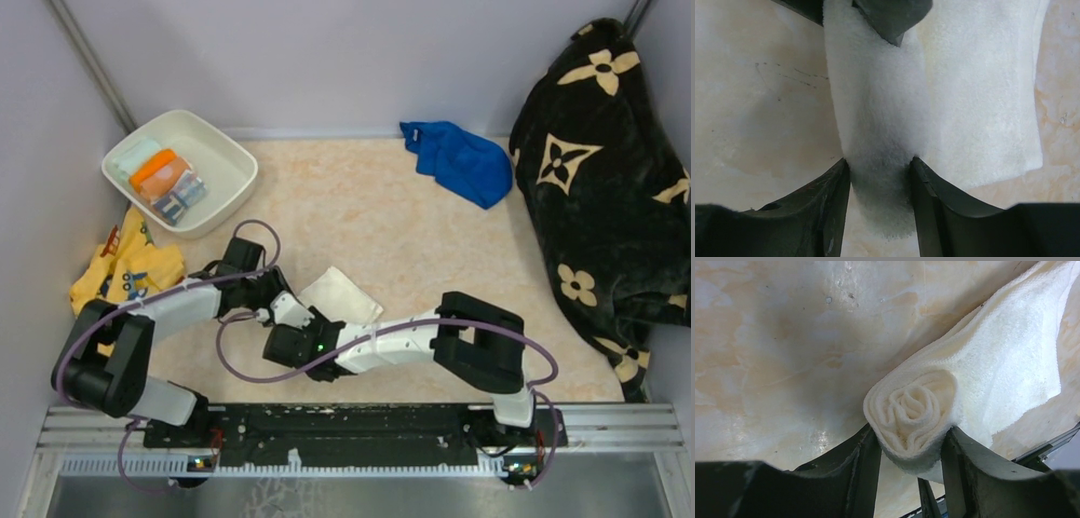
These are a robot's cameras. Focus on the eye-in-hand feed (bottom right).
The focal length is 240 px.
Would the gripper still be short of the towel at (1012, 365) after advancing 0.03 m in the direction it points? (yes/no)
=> Yes
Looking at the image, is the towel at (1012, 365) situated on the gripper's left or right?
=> right
